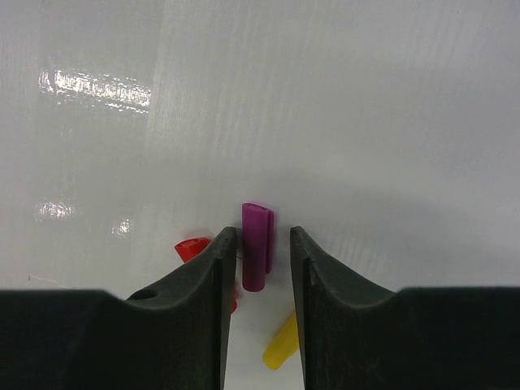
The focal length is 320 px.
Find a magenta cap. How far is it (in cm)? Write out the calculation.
Location: (253, 262)
Opposite edges: (242, 247), (273, 247)
Span in pixels = 273 - 242 = 31 px
Actual span ~ 1.5 cm
Distance = focal length * actual span / span in pixels = 320 * 1.5 / 31 = 15.5 cm
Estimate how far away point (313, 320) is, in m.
0.071
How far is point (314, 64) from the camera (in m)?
0.132
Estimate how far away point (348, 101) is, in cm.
13.6
